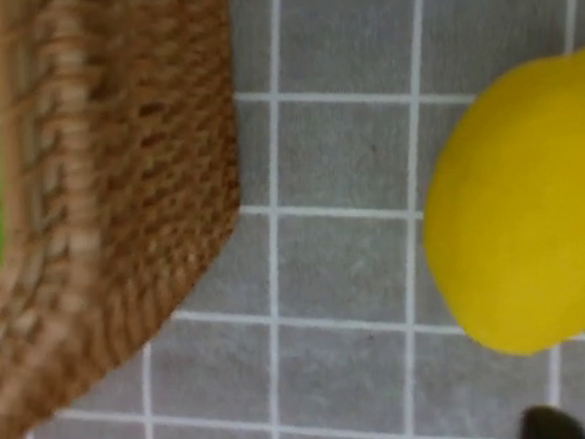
- distance camera point [414, 277]
(Unit: cm) Round it.
- 30 cm
- Compute the norm of the vector from point [338, 58] to point [426, 2]. (Unit: cm) Round it.
- 4 cm
- Depth reading at point [430, 320]? (Unit: cm) Round it.
- 30 cm
- Looking at this photo, what's the depth of point [426, 2]? (Unit: cm) Round it.
- 29 cm
- Checking: how far is point [386, 13] from my camera right now? (Unit: cm) Round it.
- 30 cm
